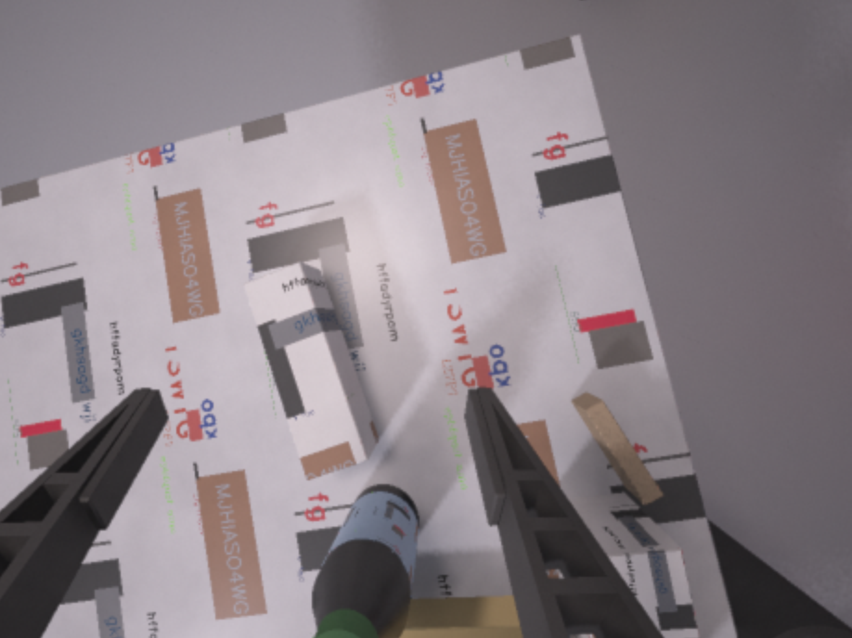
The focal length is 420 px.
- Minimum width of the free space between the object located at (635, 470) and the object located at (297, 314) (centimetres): 14.2
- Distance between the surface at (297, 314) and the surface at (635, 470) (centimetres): 23.6
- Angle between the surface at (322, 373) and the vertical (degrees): 90
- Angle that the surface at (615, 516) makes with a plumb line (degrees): 0
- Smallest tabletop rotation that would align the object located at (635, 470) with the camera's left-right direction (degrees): 59
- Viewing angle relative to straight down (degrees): 3
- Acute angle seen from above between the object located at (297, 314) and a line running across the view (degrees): 70
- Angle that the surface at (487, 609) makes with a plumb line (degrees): 0
